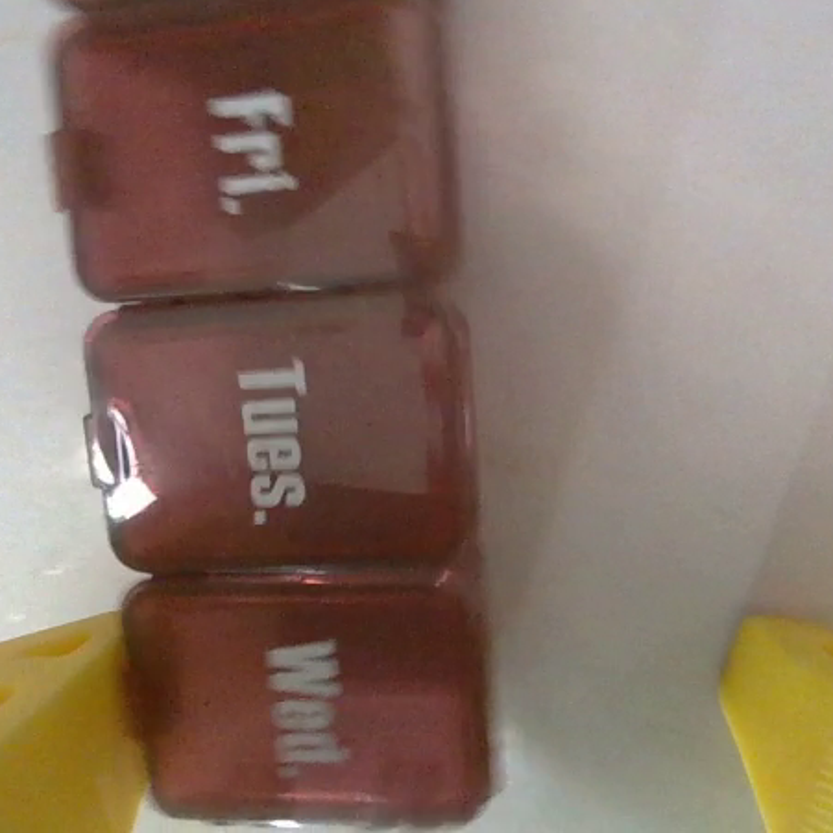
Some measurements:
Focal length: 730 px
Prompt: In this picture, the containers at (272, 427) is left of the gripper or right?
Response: For the containers at (272, 427), it's left.

